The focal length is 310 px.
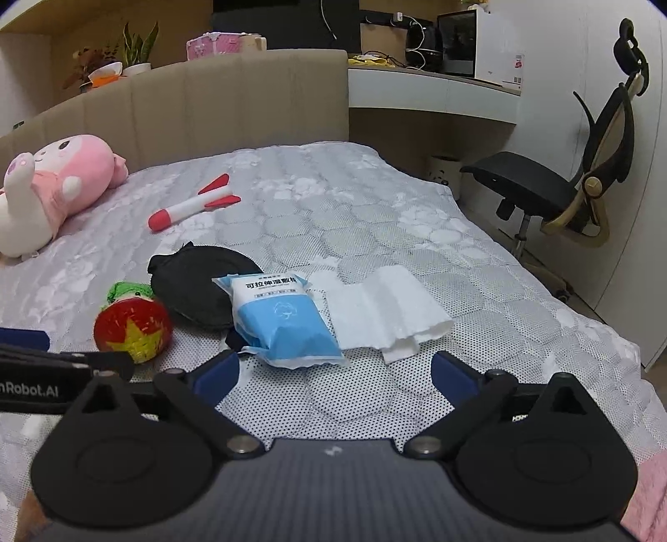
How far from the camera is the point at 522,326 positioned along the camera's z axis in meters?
0.285

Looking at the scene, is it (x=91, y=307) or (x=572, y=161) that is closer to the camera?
(x=91, y=307)

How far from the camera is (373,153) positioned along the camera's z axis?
33.77 inches

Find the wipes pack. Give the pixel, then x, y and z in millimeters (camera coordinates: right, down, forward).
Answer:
[279,317], at (-42, 28, 241)

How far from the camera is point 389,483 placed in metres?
0.046

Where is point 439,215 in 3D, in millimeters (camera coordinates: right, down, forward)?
(176, -110, 491)

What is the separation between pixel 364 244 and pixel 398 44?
1.509 m

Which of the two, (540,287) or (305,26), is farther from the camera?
(305,26)

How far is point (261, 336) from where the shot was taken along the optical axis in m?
0.228

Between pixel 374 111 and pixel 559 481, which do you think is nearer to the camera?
pixel 559 481

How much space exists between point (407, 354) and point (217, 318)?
180mm

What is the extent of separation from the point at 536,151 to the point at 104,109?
1736mm

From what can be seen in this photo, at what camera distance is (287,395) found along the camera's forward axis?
233 mm

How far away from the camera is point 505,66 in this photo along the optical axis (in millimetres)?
1069

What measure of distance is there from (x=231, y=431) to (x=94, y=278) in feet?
1.483

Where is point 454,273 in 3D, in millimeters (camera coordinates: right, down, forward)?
(147, -9, 362)

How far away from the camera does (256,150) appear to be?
2.848ft

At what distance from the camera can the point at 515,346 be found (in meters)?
0.262
